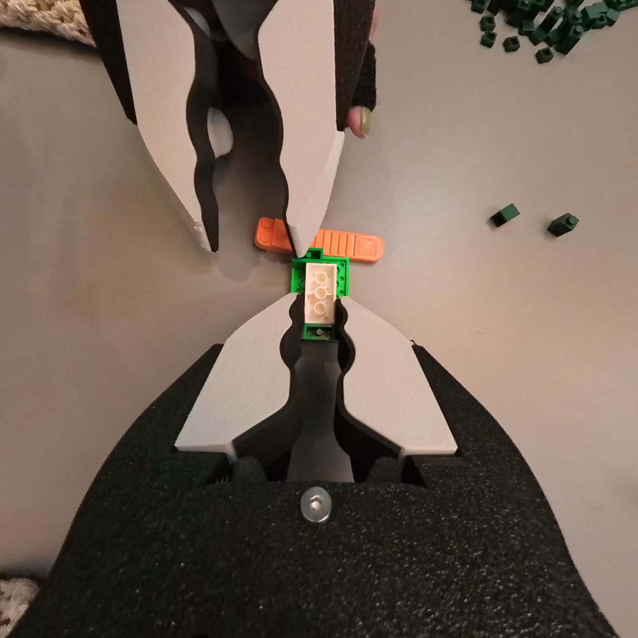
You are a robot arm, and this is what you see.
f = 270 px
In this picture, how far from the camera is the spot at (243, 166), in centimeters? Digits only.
16.2
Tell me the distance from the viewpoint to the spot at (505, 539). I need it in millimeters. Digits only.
49
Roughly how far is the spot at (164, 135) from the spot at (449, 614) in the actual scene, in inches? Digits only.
6.2
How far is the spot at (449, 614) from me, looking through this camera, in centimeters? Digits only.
3.8
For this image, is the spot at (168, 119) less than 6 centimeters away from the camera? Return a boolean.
false
